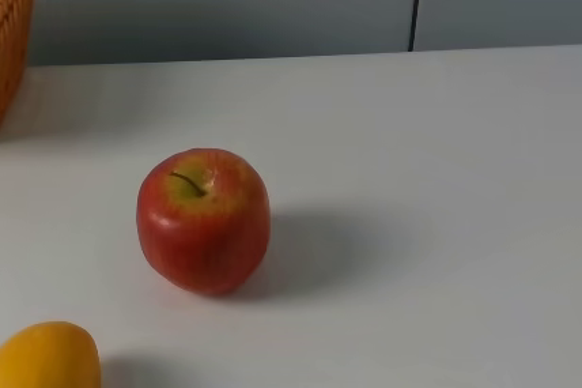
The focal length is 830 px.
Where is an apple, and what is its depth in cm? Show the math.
Location: (204, 222)
Opposite edges: (203, 149), (203, 293)
Apparent size = 293 − 149 = 144 px
True size ≈ 8.3 cm
Distance = focal length × true size ÷ apparent size = 830 × 8.3 ÷ 144 = 47.8 cm
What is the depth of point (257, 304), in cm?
49.5
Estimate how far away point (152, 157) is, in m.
0.588
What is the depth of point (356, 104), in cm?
62.3
